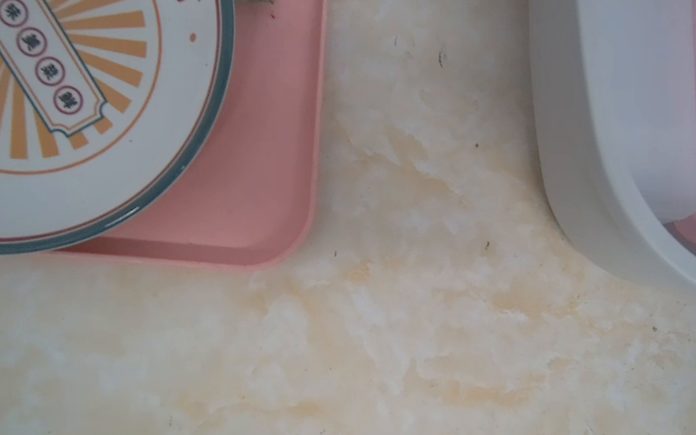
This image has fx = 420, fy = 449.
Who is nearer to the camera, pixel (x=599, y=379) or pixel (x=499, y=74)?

pixel (x=599, y=379)

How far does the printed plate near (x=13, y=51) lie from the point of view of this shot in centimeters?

approximately 23.0 centimeters

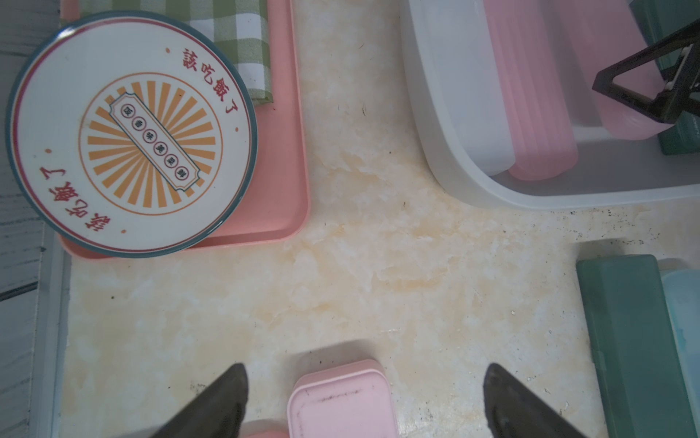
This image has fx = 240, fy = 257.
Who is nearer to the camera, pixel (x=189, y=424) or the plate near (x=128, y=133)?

pixel (x=189, y=424)

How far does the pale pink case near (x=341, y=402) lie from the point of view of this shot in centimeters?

approximately 20.7 centimeters

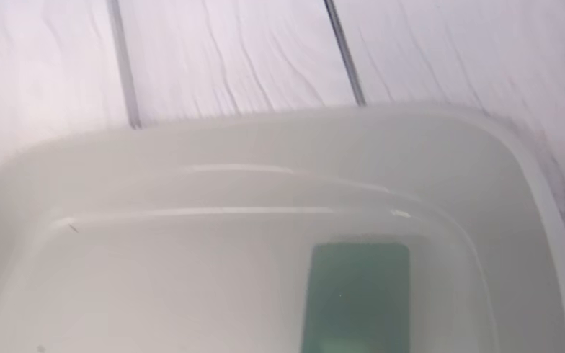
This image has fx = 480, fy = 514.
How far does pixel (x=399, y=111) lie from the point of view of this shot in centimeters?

approximately 39.5 centimeters

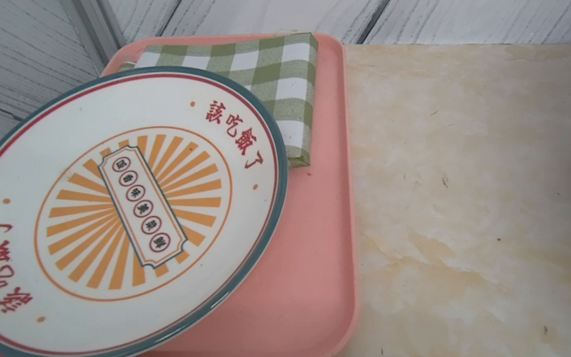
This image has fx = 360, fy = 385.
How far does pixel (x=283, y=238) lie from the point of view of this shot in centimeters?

approximately 22.1 centimeters

